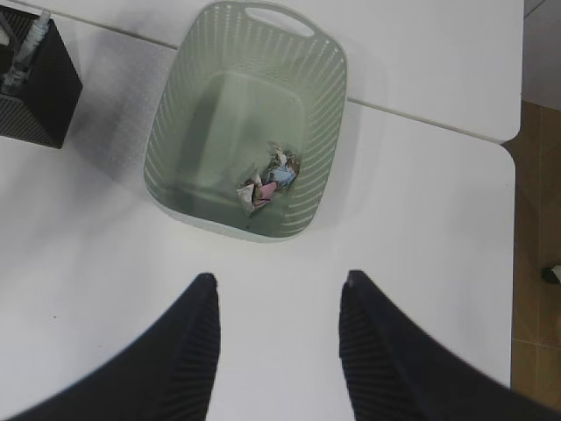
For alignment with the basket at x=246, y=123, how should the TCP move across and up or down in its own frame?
0.028 metres left, then 0.051 metres down

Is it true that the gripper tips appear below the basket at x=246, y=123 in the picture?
Yes

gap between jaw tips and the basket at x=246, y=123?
Approx. 0.362 metres

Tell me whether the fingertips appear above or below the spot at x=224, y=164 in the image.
Below

